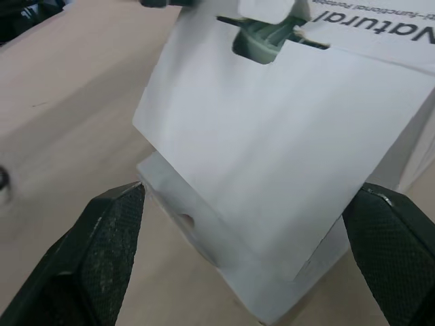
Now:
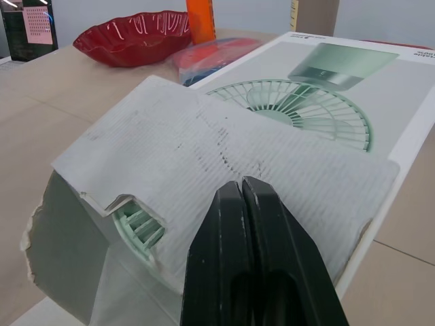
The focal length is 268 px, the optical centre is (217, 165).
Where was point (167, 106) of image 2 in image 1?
out of view
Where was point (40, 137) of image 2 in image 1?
[152, 27]
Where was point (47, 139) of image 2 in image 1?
[157, 28]
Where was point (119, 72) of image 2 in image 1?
out of view
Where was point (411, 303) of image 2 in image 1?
out of view
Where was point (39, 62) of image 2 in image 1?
out of view
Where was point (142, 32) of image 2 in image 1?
out of view
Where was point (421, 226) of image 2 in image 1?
out of view
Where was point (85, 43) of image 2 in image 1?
out of view
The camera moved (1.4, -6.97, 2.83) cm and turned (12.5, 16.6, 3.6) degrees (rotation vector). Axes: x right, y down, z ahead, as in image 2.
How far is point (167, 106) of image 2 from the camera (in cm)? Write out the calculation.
Match in image 1: out of view, so can't triangulate
Estimated depth ≈ 15.8 cm
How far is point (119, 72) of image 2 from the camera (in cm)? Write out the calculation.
Match in image 1: out of view, so can't triangulate
Estimated depth ≈ 47.3 cm
